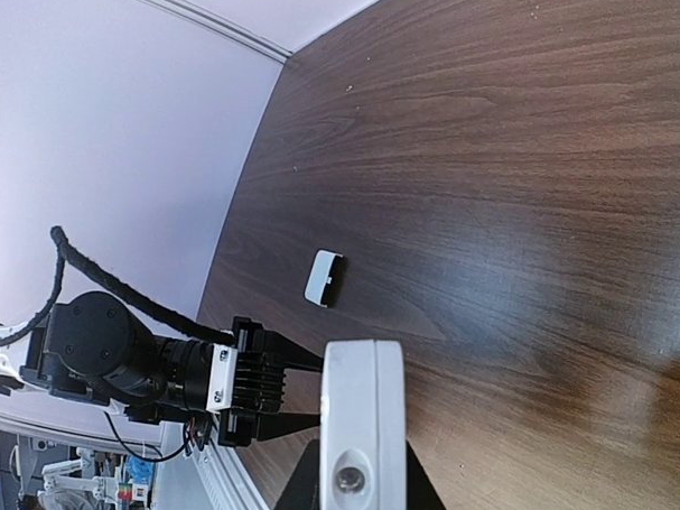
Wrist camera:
If I'm looking through this camera, how far away is the spot at (x=96, y=439) (millimetres)? Digits only.
=> 703
Is the spot at (x=92, y=336) further away from the camera than the spot at (x=368, y=34)?
=> No
camera to the spot at (x=70, y=184) longer than camera to the spot at (x=517, y=85)?
=> Yes
depth of the spot at (x=308, y=14) relative to the spot at (x=504, y=182), how much more
(in millimetres) Digits only.
=> 411
